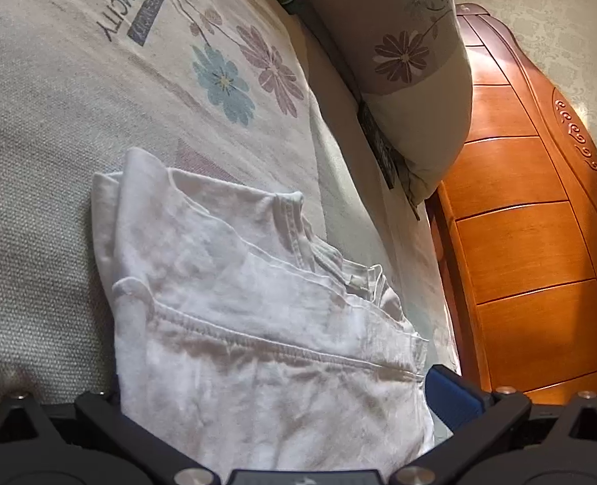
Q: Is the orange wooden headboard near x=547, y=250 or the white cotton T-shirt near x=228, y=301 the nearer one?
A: the white cotton T-shirt
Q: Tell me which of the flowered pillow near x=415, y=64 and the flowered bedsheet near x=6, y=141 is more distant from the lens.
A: the flowered pillow
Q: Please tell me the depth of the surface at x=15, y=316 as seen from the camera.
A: approximately 0.092 m
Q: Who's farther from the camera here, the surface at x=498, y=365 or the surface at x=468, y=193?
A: the surface at x=468, y=193
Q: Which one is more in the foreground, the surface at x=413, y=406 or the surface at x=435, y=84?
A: the surface at x=413, y=406
